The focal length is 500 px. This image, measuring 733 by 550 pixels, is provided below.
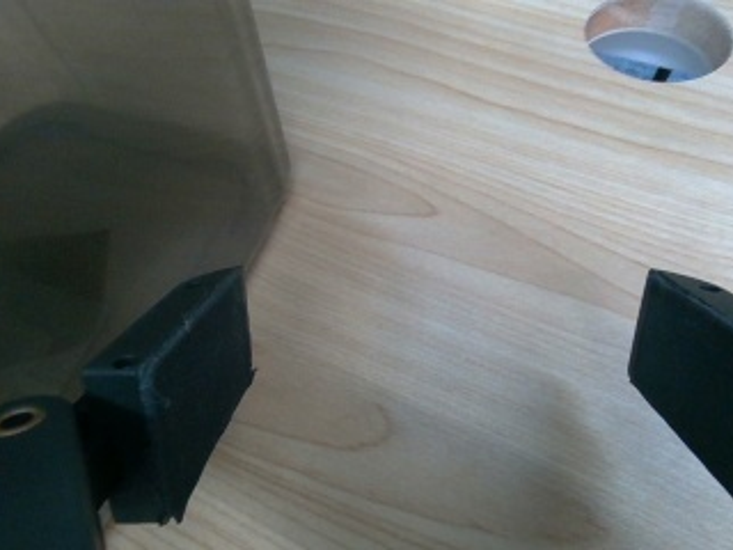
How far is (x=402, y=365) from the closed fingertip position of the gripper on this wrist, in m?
0.03

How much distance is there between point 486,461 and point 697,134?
0.399 ft

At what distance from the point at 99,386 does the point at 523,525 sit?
0.09 m

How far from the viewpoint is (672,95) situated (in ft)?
0.52

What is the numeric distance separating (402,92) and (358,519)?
13.6cm

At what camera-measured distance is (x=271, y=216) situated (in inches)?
6.21

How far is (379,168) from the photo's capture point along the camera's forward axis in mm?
161

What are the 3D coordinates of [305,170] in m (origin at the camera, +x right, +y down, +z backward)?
(-0.020, -0.034, -0.165)

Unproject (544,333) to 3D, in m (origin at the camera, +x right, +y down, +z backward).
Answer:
(0.046, 0.015, -0.128)

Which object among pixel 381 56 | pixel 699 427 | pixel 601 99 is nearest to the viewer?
pixel 699 427

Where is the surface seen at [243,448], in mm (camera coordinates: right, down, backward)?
(-30, 43, -125)

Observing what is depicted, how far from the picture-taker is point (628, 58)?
188mm

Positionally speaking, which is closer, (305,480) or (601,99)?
(305,480)

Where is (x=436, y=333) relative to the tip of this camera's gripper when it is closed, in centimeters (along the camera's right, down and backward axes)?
(0.4, 0.9, -2.0)

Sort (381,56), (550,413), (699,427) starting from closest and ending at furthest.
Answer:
(699,427) < (550,413) < (381,56)

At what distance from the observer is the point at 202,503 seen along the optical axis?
120mm

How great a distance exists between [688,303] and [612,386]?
0.152 ft

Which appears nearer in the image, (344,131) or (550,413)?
(550,413)

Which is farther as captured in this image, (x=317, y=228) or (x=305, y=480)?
(x=317, y=228)

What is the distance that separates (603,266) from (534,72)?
79mm

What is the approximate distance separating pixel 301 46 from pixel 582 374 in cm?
15.7

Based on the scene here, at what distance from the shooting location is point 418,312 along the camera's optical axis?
5.34 inches

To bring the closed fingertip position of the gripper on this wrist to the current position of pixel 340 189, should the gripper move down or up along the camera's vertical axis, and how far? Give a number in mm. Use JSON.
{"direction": "up", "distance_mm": 34}

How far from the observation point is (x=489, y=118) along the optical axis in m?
0.17

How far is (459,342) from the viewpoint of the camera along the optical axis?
0.13m

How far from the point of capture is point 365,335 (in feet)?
0.44

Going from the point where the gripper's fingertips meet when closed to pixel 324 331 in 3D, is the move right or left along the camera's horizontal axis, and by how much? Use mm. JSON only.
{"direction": "left", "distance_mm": 26}
